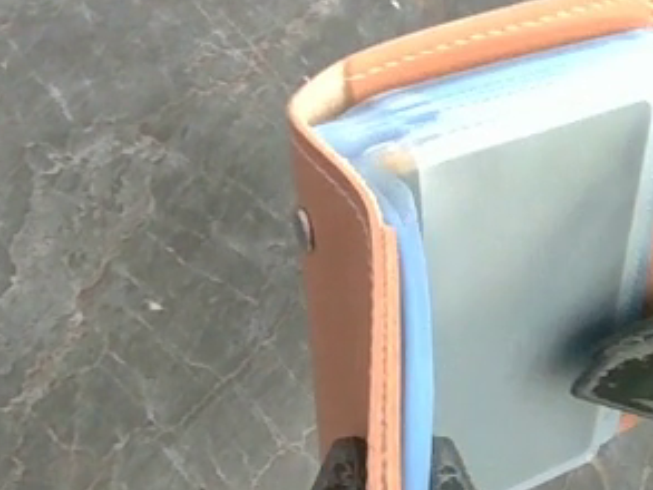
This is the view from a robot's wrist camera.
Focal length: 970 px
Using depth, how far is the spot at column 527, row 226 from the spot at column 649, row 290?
1.8 inches
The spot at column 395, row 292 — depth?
4.4 inches
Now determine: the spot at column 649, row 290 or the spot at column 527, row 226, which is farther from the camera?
the spot at column 649, row 290
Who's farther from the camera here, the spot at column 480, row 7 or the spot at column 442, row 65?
the spot at column 480, row 7
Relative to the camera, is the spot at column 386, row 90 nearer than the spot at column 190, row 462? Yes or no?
yes
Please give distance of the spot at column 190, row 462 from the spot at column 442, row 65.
7.0 inches
